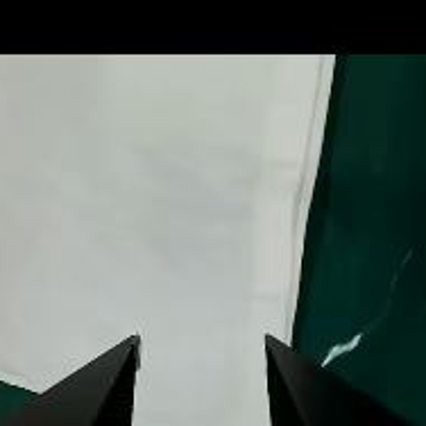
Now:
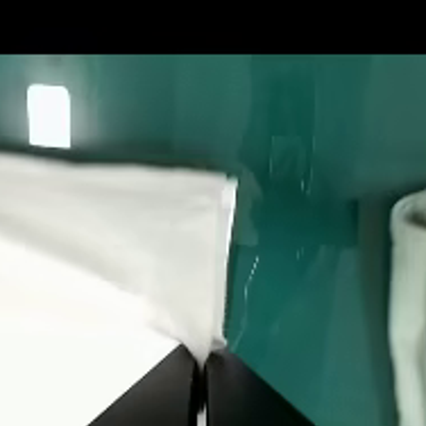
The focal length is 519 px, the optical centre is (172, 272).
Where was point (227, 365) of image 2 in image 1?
on the gripper
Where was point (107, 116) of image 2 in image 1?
out of view
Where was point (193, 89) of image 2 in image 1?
out of view
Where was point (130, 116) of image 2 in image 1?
out of view
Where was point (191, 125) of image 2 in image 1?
out of view
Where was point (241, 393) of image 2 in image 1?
on the gripper
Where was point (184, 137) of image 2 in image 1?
out of view
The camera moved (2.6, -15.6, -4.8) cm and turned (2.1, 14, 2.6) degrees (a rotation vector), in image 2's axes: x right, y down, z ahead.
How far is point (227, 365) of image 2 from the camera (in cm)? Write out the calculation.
In image 1: it moves with the camera, so can't triangulate
Depth by eye ≈ 14.2 cm
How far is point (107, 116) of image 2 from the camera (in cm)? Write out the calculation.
In image 1: out of view, so can't triangulate
Depth by eye ≈ 24.8 cm
